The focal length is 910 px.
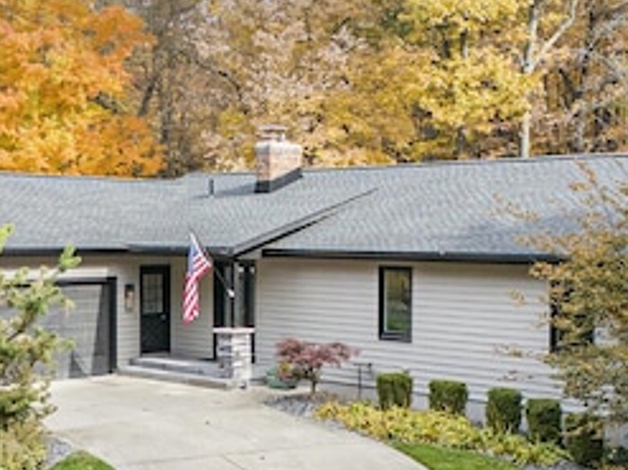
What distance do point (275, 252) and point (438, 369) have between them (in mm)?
3742

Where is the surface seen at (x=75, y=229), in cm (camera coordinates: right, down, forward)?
(-466, -9, 1765)

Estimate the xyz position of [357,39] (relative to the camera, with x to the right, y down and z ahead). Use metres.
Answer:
(1.30, -5.88, 27.87)

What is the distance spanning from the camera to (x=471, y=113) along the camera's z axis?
81.5ft

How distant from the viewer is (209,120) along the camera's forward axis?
1283 inches

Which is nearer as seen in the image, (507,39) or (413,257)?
(413,257)

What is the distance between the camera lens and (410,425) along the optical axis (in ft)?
41.0

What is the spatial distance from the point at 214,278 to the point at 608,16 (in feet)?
54.2

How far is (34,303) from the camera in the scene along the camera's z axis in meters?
11.3

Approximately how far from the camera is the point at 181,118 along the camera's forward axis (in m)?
34.3

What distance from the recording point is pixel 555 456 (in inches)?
454

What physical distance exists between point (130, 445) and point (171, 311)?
7369mm

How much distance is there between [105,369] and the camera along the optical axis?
58.2 feet

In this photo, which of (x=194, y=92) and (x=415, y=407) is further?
(x=194, y=92)

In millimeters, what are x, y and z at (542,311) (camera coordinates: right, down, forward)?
(3283, 1104, 13021)

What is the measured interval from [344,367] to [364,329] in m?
0.78

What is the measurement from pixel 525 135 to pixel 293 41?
7.07 metres

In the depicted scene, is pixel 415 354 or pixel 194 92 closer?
pixel 415 354

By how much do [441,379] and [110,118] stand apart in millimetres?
18164

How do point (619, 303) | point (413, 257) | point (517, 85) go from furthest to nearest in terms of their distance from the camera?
point (517, 85) → point (413, 257) → point (619, 303)

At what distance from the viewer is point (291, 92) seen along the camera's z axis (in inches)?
1012

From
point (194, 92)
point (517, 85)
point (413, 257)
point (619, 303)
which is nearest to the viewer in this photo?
point (619, 303)

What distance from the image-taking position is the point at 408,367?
14752 millimetres
